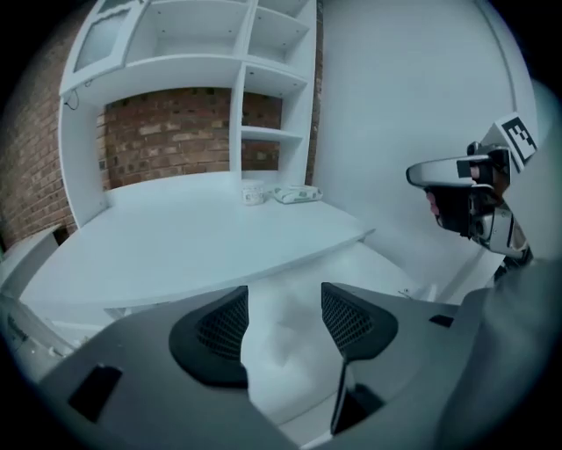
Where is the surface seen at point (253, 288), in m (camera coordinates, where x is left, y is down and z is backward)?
(0.068, 0.155, -0.293)

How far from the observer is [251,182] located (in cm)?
39.2

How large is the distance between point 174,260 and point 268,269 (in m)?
0.161

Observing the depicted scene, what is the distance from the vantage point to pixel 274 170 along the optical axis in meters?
0.724

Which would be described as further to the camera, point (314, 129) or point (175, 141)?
point (314, 129)

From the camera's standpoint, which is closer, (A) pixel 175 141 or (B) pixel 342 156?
(A) pixel 175 141

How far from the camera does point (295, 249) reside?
0.244 meters

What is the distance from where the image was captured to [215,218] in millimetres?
325

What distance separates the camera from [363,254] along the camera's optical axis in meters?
0.360

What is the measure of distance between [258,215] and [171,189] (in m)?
0.499

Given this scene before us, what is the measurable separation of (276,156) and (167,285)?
814 mm

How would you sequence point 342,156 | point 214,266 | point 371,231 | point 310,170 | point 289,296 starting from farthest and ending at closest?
1. point 310,170
2. point 342,156
3. point 371,231
4. point 289,296
5. point 214,266

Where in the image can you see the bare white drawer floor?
(281, 356)

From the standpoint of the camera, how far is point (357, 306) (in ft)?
0.178

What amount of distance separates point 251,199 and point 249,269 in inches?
10.47

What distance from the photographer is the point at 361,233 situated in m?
0.311

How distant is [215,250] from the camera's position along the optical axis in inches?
8.69

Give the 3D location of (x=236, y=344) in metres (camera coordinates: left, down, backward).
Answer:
(0.030, 0.081, -0.068)
